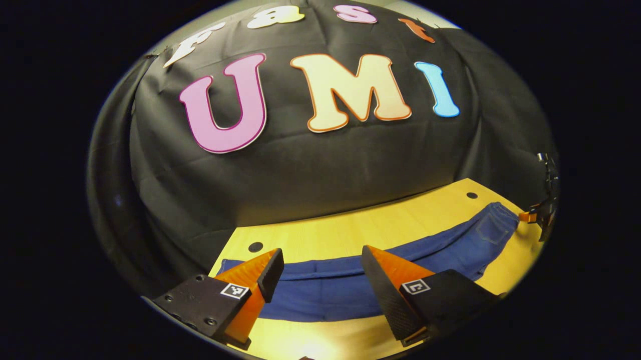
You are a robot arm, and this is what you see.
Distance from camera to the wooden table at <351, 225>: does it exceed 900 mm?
No
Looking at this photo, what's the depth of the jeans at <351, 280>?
Around 278 mm
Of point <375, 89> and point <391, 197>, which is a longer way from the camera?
Point <391, 197>
